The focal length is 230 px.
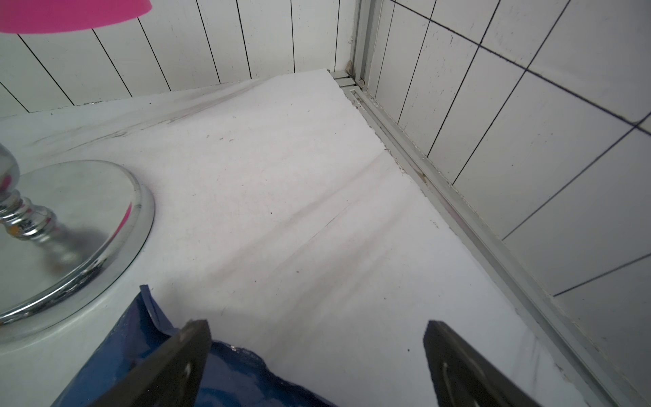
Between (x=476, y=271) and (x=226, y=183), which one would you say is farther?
(x=226, y=183)

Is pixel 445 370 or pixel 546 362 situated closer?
pixel 445 370

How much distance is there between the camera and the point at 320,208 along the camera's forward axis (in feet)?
0.713

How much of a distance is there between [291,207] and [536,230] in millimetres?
232

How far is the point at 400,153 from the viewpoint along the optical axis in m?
0.319

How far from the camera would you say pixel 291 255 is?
0.188 meters

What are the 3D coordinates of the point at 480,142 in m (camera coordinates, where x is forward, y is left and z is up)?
(0.247, -0.176, 0.062)

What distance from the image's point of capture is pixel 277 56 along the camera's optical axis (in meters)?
0.383

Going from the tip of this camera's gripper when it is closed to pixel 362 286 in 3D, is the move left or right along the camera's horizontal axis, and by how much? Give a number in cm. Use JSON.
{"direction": "right", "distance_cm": 3.3}

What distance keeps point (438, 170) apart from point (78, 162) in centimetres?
40.7

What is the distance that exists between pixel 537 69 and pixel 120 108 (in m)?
0.487

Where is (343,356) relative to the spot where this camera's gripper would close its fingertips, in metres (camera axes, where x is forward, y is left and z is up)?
(0.050, -0.016, -0.040)

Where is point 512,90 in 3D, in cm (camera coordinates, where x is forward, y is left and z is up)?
(20.8, -17.8, 9.7)

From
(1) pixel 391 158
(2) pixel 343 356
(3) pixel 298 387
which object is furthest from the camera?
(1) pixel 391 158

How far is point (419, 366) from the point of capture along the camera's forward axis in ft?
0.467

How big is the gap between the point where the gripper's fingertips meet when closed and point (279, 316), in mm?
74

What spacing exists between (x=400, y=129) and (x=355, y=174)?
0.164 metres

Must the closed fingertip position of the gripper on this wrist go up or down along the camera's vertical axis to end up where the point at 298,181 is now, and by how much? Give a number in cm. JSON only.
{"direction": "up", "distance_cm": 7.2}

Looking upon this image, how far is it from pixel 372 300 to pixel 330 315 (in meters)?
0.033

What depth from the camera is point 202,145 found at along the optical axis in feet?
0.898

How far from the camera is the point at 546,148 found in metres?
0.193

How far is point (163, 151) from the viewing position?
266 mm

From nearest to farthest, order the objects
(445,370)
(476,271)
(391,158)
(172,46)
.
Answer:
(445,370) → (476,271) → (391,158) → (172,46)

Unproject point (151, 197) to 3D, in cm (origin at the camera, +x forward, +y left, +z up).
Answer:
(21.8, 16.0, 0.6)

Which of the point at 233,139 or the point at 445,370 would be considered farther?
the point at 233,139

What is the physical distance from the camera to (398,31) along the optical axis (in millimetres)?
328

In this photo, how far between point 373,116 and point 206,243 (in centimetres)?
29.8
